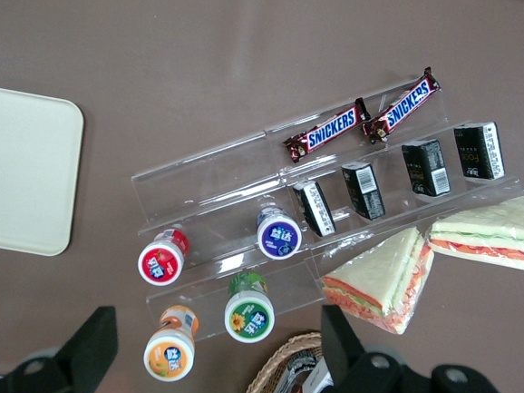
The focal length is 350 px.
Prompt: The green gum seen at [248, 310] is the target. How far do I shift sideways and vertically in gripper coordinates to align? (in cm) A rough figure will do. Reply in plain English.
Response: Go 1 cm right and 11 cm down.

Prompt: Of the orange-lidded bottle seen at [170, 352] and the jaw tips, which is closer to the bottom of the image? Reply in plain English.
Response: The orange-lidded bottle seen at [170, 352] is closer to the bottom edge than the jaw tips.

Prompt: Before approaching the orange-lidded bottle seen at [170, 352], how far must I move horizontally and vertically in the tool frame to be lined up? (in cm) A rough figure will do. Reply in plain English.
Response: Shift 7 cm left and 16 cm down.

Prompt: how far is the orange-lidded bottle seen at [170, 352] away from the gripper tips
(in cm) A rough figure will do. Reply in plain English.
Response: 27 cm in a straight line.

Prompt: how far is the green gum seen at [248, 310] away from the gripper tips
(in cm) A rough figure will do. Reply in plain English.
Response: 24 cm in a straight line.

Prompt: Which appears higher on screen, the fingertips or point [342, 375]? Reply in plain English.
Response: The fingertips are higher in the shot.

